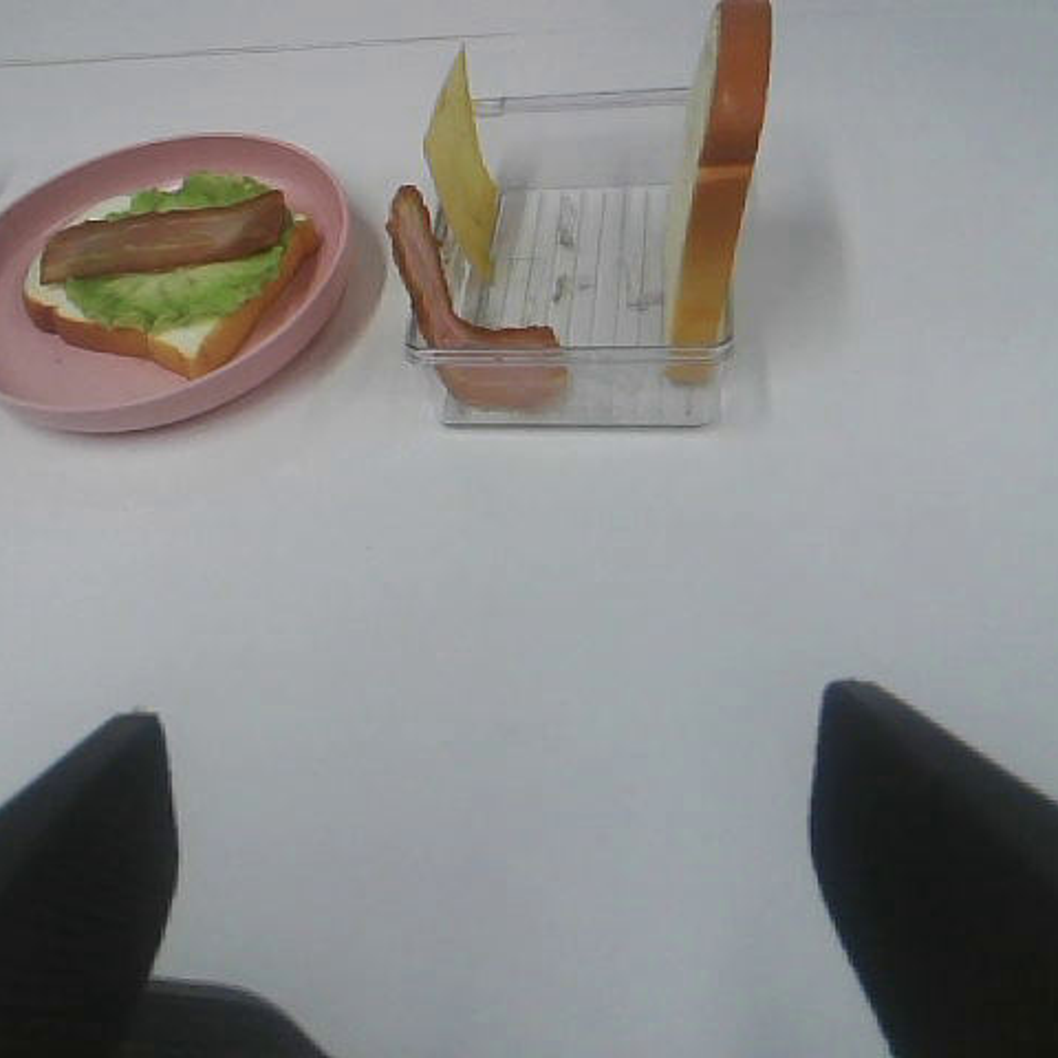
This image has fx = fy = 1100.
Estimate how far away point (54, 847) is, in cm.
9.0
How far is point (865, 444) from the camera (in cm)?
44.7
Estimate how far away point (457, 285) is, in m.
0.523
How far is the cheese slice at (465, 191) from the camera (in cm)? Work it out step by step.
Physical size ~ 9.0 cm
Edge pixels: (441, 88), (486, 279)
Size in pixels = sqrt((486 - 441)**2 + (279 - 88)**2) = 196 px
Depth = focal length * physical size / size in pixels = 1100 * 9.0 / 196 = 50.5 cm
